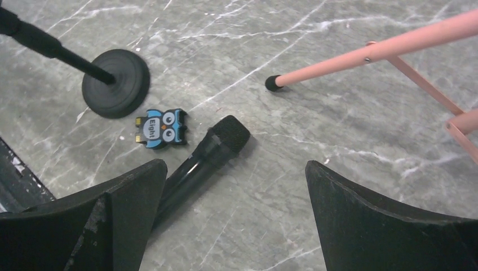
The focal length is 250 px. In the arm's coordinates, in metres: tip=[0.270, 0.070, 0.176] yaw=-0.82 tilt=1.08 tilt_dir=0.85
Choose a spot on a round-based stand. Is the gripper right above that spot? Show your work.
Round-based stand: pixel (113, 100)
Where the gripper would land: (265, 175)
Offset right in the picture ≈ -0.222 m
Offset up in the picture ≈ 0.110 m
Picture right, in the arm's axes = (cos(yaw), sin(yaw)) = (cos(-0.82), sin(-0.82)) = (0.682, -0.731)
Picture up, in the arm's axes = (-sin(yaw), cos(yaw)) = (0.731, 0.682)
Move = offset right × picture right + offset up × picture up = -0.222 × (0.682, -0.731) + 0.110 × (0.731, 0.682) = (-0.071, 0.237) m
Target = tip + move = (0.270, 0.070) + (-0.071, 0.237) = (0.199, 0.307) m
Distance to move = √((-0.071)² + 0.237²) = 0.247 m
Lined up (within 0.02 m)? 0.247 ≥ 0.02, so no
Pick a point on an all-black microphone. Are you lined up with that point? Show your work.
All-black microphone: pixel (221, 145)
Where the gripper would land: (265, 175)
Offset right in the picture ≈ -0.044 m
Offset up in the picture ≈ 0.032 m
Picture right, in the arm's axes = (cos(yaw), sin(yaw)) = (cos(-0.82), sin(-0.82)) = (0.682, -0.731)
Picture up, in the arm's axes = (-sin(yaw), cos(yaw)) = (0.731, 0.682)
Move = offset right × picture right + offset up × picture up = -0.044 × (0.682, -0.731) + 0.032 × (0.731, 0.682) = (-0.007, 0.054) m
Target = tip + move = (0.270, 0.070) + (-0.007, 0.054) = (0.263, 0.124) m
Distance to move = √((-0.007)² + 0.054²) = 0.054 m
Lined up (within 0.02 m)? 0.054 ≥ 0.02, so no
